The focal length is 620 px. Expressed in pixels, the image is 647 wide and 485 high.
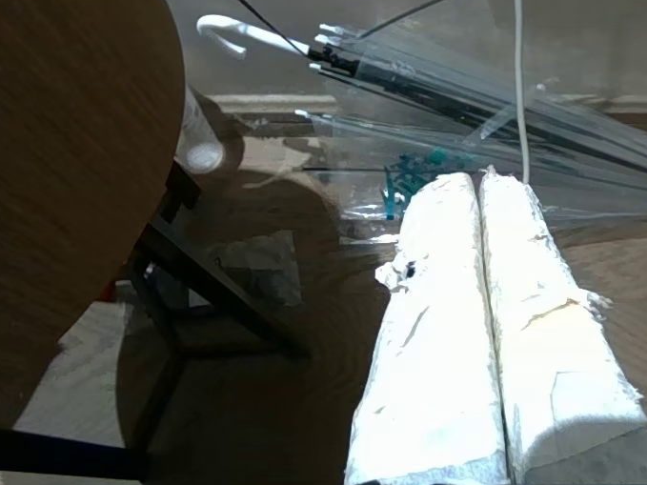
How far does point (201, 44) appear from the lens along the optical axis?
2.451ft

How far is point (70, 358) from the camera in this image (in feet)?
2.750

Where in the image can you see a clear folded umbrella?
(496, 109)

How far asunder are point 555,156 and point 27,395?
715mm

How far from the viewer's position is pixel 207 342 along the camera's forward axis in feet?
2.559

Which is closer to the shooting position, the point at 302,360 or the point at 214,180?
the point at 302,360

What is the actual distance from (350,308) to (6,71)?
0.564 meters

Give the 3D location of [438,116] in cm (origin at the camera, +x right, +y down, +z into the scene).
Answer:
(12.6, -13.8, 66.5)

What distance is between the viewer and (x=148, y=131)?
34.1 centimetres

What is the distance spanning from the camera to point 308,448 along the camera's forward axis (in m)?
0.726

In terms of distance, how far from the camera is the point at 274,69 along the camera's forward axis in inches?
30.88

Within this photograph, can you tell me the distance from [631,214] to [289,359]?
0.454 m

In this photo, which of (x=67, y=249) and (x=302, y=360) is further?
(x=302, y=360)

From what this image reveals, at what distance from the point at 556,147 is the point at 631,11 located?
16.1cm

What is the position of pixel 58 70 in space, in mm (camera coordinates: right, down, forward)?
(-110, -72, 275)

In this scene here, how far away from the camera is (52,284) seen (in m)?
0.315

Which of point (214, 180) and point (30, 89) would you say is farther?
point (214, 180)

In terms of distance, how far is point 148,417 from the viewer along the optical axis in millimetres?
761
